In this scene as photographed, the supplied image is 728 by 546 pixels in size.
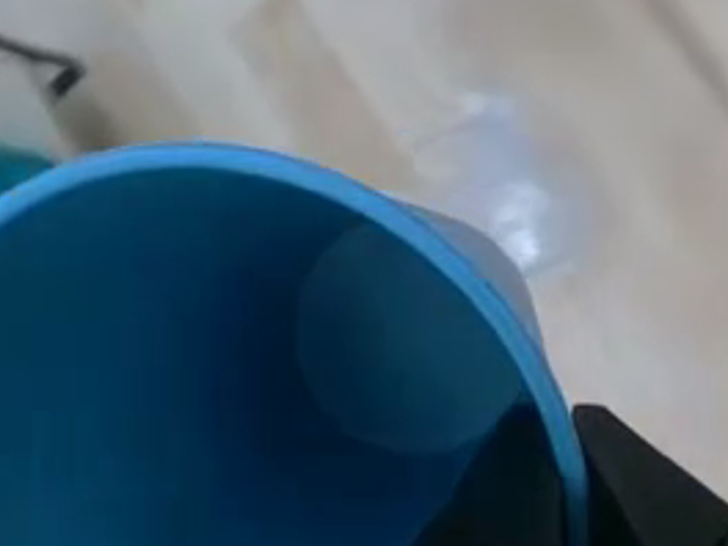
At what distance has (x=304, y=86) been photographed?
1.630ft

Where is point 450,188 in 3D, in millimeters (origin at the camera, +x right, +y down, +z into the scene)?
(45, -43, 455)

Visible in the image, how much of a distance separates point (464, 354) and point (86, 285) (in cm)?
8.1

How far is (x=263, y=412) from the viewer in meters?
0.174

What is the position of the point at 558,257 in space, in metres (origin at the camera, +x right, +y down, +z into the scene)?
(0.095, -0.007, 0.428)

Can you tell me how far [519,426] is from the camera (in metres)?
0.096

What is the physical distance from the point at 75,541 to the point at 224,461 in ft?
0.118

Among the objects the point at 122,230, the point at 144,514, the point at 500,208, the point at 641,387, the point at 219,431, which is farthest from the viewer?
the point at 500,208

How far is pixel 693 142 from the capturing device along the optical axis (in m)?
0.398

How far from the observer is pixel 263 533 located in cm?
15.2

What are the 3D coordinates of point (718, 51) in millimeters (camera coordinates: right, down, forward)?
(162, -102, 394)

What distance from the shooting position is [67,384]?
129 mm

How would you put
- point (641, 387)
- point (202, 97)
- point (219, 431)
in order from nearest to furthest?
point (219, 431)
point (641, 387)
point (202, 97)

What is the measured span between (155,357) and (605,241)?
310 millimetres

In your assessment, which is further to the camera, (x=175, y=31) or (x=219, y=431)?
(x=175, y=31)

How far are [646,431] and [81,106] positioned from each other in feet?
1.264

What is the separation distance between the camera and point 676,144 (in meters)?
0.402

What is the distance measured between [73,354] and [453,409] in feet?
0.263

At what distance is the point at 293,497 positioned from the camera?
0.164m

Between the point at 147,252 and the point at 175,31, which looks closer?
the point at 147,252

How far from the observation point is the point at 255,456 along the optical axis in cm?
16.5

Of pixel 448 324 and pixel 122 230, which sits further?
pixel 448 324
